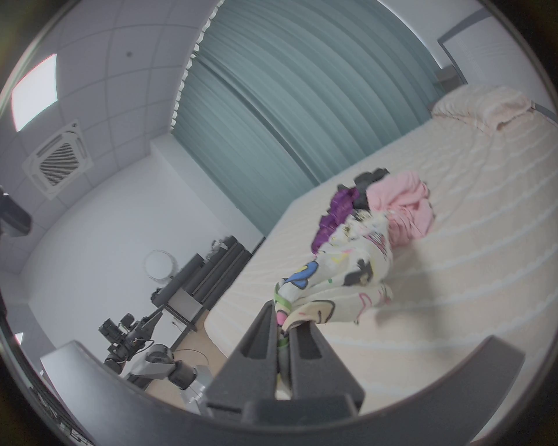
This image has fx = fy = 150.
How far away does the spot at <224, 110> sit from the point where this was shot?
Approximately 160 cm.

checking depth order, the spot at <309, 153> or the spot at <349, 125> nearer the camera?
The spot at <349, 125>.

which is nearer, the spot at <198, 156> or the spot at <326, 192>
The spot at <326, 192>.

how far apart the spot at <349, 125> and the spot at <198, 156>
Approximately 245 cm.

dist the spot at <309, 153> to the spot at <224, 110>?
Approximately 125 cm.

depth of the spot at <182, 157>
Approximately 236 cm.

